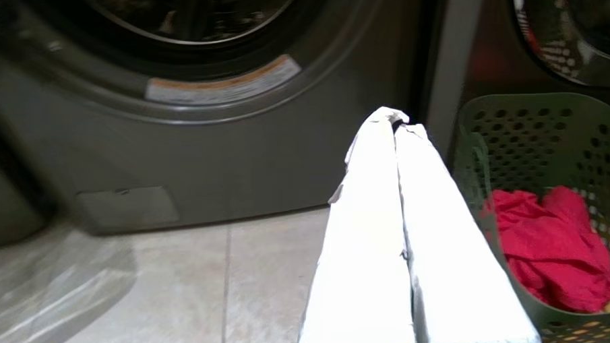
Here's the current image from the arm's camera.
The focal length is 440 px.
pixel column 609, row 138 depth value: 67.1 cm.
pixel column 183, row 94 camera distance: 71.8 cm.
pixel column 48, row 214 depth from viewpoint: 95.0 cm.
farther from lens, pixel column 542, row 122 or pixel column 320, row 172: Pixel column 320, row 172.
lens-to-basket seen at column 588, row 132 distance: 71.3 cm.
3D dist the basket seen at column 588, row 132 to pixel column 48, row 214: 104.8 cm.
